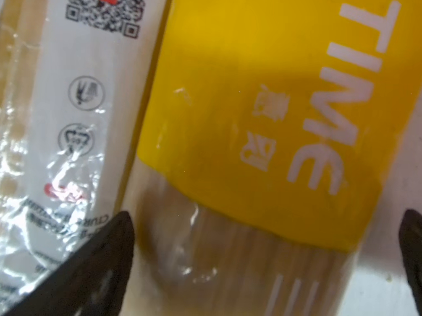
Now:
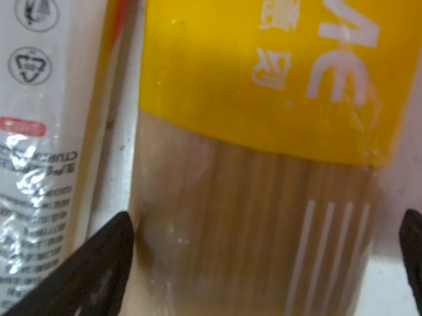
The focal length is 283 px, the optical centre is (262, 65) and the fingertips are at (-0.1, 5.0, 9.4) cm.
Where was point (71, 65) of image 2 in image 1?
[110, 139]
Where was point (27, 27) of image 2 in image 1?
[77, 106]
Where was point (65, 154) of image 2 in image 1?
[98, 218]
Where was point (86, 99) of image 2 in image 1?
[121, 169]
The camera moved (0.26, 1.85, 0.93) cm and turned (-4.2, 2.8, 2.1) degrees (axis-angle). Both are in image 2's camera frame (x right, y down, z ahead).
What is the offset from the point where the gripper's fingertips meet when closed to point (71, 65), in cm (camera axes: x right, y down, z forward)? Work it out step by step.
Same point in image 1: (110, 139)
Lens distortion: small, but non-square pixels can throw off triangulation
Depth by eye ≈ 8.5 cm
Right of the camera = (x − centre x) × depth ÷ focal length = (71 − 262) × 8.5 ÷ 283 = -5.7 cm
Down from the camera = (y − centre y) × depth ÷ focal length = (65 − 65) × 8.5 ÷ 283 = 0.0 cm
Offset = (right, down, depth) − fingertips = (-5.7, 0.0, 8.5) − (-0.1, 5.0, 9.4) = (-5.6, -5.0, -0.9) cm
Would closing now pinch that exact spot? no
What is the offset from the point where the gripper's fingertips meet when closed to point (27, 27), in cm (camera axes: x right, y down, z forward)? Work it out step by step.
Same point in image 1: (77, 106)
Lens distortion: small
Without the rotation = (77, 106) rotated by (4.2, -2.8, -2.1) degrees = (60, 93)
Shift in y = 93 − 27 = 66 px
Pixels from centre = 93 − 65 = 28 px
Depth = (focal length × move down − pixels from centre × move ahead) ÷ shift = (283 × 1.85 − 28 × 0.93) ÷ 66 = (523.55 − 26.04) ÷ 66 = 497.51 ÷ 66 = 7.5 cm
Right of the camera = (x − centre x) × depth ÷ focal length = (27 − 262) × 7.5 ÷ 283 = -6.2 cm
Down from the camera = (y − centre y) × depth ÷ focal length = (27 − 65) × 7.5 ÷ 283 = -1.0 cm
Offset = (right, down, depth) − fingertips = (-6.2, -1.0, 7.5) − (-0.1, 5.0, 9.4) = (-6.1, -6.0, -1.9) cm
Would closing now pinch that exact spot? no
